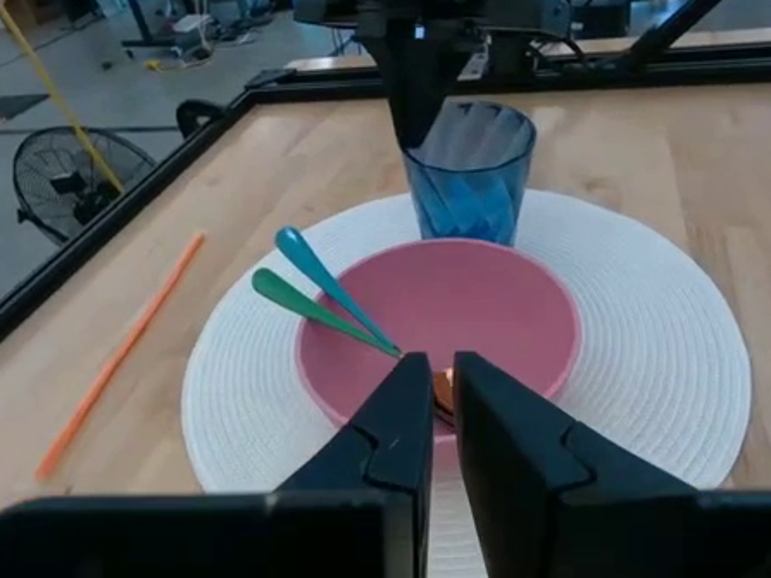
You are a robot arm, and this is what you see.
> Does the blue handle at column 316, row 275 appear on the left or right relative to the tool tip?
left
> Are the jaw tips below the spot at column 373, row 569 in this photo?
no
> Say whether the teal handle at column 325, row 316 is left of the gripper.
yes
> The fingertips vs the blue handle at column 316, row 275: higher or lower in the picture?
lower
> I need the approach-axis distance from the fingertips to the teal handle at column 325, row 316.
~19.1 cm
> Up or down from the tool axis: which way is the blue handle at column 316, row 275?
down
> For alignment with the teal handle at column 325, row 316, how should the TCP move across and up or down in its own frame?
4.4 cm left and 7.5 cm down
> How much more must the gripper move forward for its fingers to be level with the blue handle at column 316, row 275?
~21.4 cm
